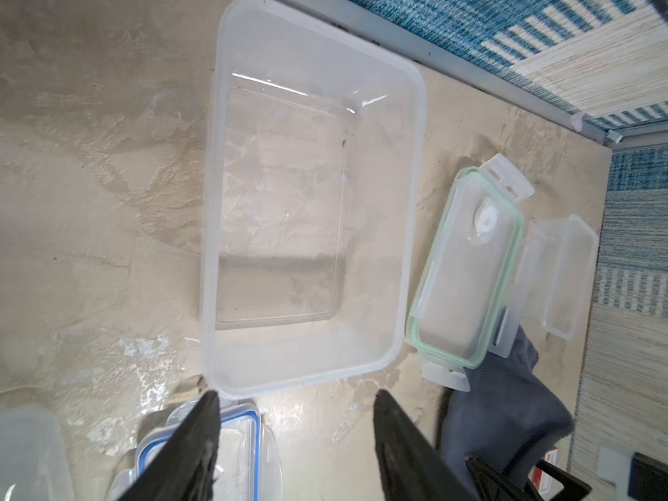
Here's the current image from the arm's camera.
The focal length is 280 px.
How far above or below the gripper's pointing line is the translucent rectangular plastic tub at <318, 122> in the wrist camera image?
0.067 metres up
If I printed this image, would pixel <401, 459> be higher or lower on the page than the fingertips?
lower
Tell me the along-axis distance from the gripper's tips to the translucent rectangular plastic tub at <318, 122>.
0.180 metres
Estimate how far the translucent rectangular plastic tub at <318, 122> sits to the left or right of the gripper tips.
0.016 metres right
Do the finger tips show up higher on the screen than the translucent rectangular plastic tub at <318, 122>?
no
